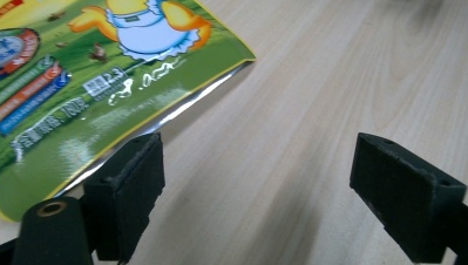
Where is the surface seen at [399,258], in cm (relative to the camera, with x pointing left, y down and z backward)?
(-7.4, 5.6, -11.3)

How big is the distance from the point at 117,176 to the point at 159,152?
2.6 centimetres

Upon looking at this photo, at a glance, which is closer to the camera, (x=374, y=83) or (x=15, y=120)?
(x=15, y=120)

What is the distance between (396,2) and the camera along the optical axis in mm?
196

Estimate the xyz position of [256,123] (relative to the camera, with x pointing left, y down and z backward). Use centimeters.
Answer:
(-1.2, -0.5, -14.0)

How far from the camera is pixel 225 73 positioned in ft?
0.464

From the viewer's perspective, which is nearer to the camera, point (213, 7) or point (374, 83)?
point (374, 83)

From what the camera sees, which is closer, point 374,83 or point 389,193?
point 389,193

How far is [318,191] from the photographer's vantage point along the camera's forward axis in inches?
4.90

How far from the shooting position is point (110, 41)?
13.1 centimetres

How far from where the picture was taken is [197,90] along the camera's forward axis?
13.3 centimetres

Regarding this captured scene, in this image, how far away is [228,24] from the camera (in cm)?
17.5

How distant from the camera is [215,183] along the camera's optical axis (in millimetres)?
123

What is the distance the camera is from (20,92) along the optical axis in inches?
4.43

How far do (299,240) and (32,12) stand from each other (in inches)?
7.18

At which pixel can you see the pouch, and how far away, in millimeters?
(87, 67), 121 millimeters

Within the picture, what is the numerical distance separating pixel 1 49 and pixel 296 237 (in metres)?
0.167

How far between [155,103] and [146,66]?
0.071ft
